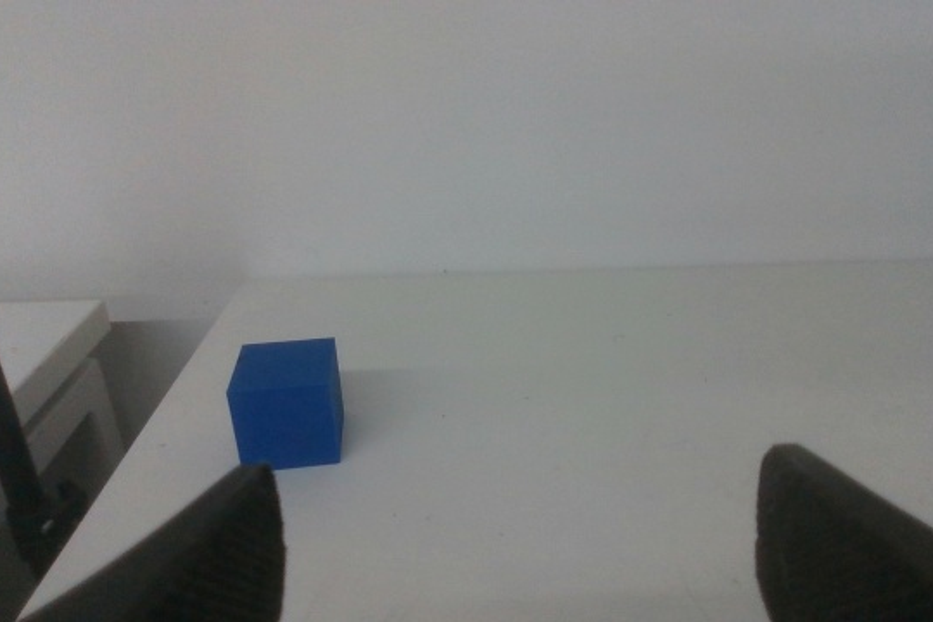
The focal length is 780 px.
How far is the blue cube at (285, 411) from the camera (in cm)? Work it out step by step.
Actual size ≈ 6.8 cm
Edge pixels: (280, 343), (290, 467)
Apparent size = √((290 − 280)² + (467 − 343)²) = 124 px
Distance = focal length × actual size / apparent size = 780 × 6.8 / 124 = 42.8 cm
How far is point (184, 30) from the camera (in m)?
0.572
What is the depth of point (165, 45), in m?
0.576
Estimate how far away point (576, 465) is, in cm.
41.8
